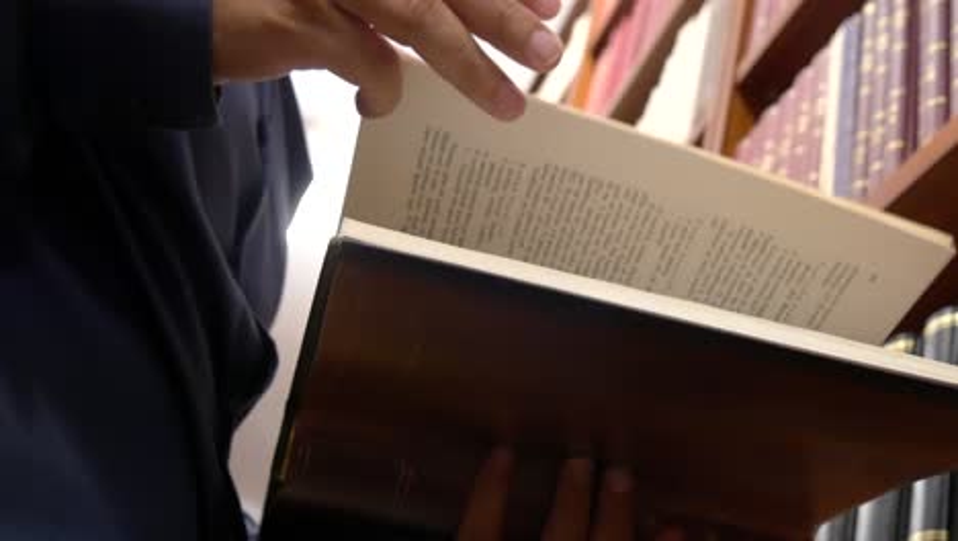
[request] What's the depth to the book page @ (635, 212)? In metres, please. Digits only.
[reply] 0.637
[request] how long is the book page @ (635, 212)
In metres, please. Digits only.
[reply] 0.230
